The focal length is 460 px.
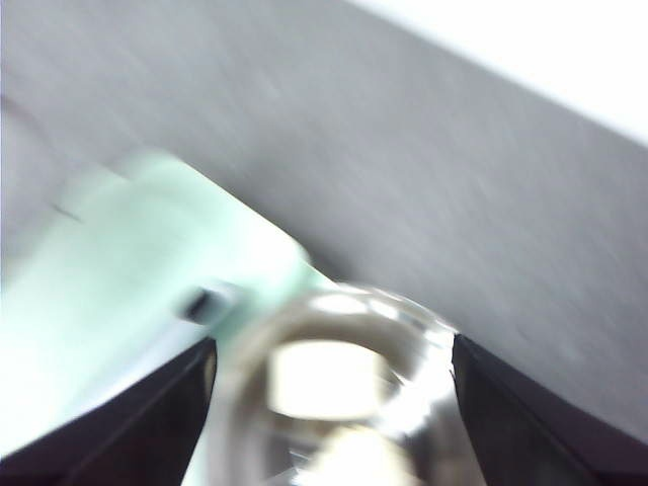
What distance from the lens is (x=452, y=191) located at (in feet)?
1.52

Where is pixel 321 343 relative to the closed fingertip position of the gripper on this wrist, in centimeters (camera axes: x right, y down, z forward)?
(-0.7, 2.8, 13.2)

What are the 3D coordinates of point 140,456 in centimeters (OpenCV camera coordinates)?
(-3.5, 3.9, 8.4)

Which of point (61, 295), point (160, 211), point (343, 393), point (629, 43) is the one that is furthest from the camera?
point (629, 43)

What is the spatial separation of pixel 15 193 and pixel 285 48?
0.33 metres

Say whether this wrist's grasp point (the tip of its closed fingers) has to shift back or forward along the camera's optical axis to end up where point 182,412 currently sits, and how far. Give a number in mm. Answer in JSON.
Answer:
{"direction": "back", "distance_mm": 23}

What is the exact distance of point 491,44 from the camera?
551mm

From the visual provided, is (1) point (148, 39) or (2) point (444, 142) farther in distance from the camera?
(1) point (148, 39)

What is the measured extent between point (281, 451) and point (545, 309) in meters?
0.27

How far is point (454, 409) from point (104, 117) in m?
0.46

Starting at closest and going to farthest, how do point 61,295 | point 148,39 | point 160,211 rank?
point 61,295, point 160,211, point 148,39

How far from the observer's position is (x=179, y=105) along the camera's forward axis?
1.668 feet

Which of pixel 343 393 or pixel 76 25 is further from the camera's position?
pixel 76 25

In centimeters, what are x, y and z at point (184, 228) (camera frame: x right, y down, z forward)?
(-10.6, -0.9, 32.9)

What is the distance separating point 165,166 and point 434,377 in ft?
0.82

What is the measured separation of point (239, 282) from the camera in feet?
1.02

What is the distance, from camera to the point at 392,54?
0.56 metres

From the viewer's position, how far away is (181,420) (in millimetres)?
100

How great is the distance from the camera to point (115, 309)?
0.30 m

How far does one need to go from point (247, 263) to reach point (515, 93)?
1.278ft

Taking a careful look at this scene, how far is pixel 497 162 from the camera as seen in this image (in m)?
0.48

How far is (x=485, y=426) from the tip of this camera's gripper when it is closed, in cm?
4.2

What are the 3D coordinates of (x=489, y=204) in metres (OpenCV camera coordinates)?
(0.158, -0.038, 0.458)

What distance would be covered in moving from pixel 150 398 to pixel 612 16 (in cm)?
53.9

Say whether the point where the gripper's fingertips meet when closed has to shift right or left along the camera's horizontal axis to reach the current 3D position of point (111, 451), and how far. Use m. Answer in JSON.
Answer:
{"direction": "left", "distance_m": 0.037}

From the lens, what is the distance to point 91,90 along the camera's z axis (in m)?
0.52

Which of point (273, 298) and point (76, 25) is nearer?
point (273, 298)
